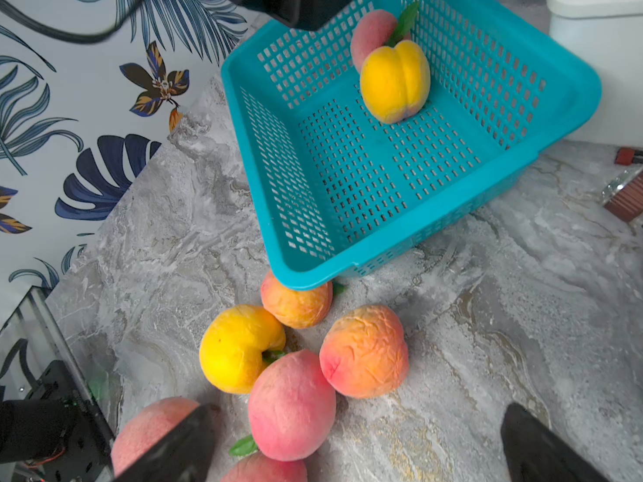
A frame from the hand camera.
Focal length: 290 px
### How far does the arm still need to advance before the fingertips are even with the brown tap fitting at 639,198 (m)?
0.156

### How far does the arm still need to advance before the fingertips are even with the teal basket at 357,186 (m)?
0.301

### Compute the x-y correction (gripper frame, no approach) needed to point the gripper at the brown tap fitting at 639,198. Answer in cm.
21.0 to the right / 2.5 up

